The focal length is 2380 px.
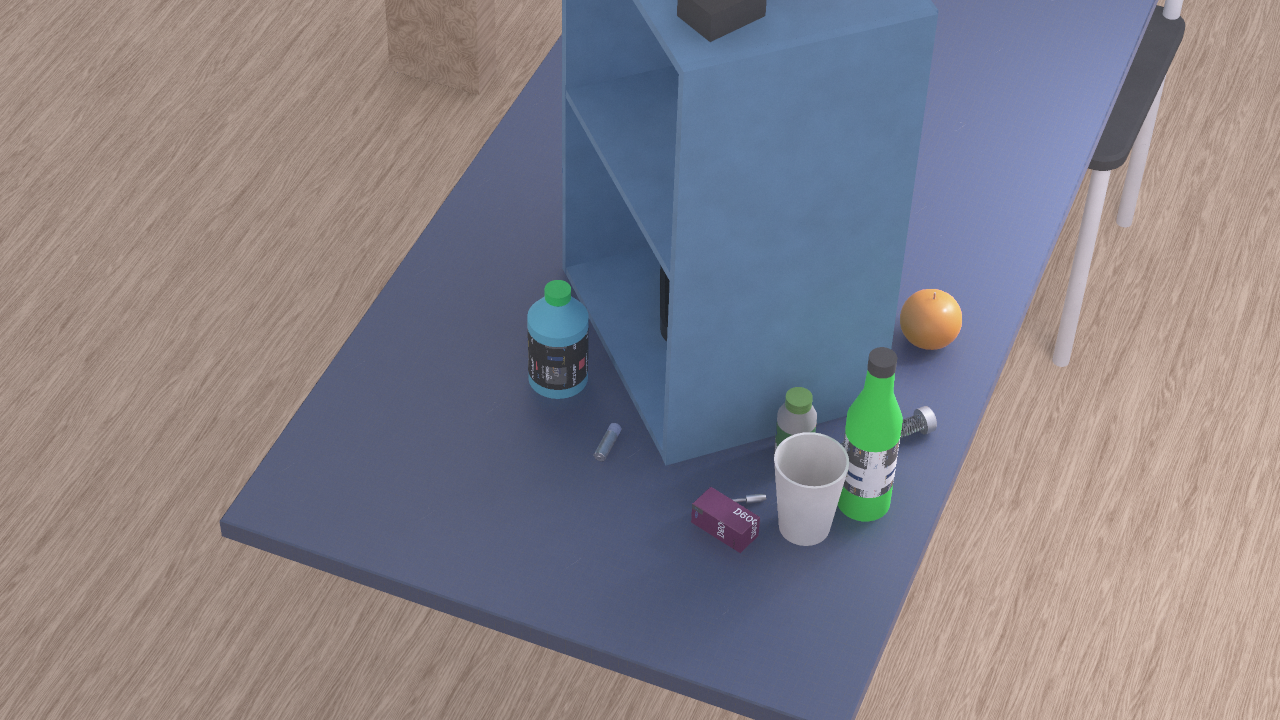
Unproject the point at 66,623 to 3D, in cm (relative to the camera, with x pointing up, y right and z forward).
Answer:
(-39.3, -85.5, 355.3)

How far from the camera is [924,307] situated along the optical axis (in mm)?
2798

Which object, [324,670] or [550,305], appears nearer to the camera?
[550,305]

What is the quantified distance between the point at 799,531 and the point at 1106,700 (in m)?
1.07

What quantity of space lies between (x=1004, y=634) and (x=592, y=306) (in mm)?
1052

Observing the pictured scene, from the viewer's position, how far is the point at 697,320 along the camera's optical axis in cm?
255.1

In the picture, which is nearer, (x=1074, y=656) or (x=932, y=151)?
(x=932, y=151)

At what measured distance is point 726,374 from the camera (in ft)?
8.63

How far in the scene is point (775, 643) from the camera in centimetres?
253.0

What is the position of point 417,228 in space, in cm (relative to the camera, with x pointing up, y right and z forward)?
(23.0, -39.0, 417.4)

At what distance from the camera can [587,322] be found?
2.72m

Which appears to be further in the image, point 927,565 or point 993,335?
point 927,565

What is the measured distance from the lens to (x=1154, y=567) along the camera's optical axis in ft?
12.06

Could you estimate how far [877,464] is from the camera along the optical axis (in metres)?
2.58

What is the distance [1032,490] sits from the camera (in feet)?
12.40

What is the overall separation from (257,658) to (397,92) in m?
1.32

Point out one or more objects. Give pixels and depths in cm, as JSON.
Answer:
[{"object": "battery", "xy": [607, 442], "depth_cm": 270.6}, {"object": "cup", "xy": [808, 485], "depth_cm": 263.9}]

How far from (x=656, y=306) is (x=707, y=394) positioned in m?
0.25
